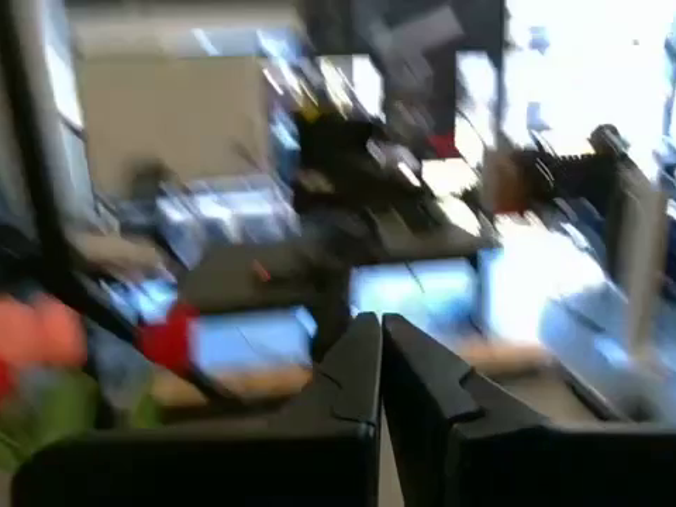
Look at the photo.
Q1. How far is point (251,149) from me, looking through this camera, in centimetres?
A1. Roughly 311.5 cm from the viewpoint.

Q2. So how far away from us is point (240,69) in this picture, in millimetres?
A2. Approximately 2964 mm.

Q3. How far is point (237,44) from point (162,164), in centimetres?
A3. About 98.3 cm apart.

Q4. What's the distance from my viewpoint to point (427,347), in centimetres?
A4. 8.4 cm.

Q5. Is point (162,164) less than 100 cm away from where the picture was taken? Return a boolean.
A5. false

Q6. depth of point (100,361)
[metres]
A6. The depth is 0.648 m.

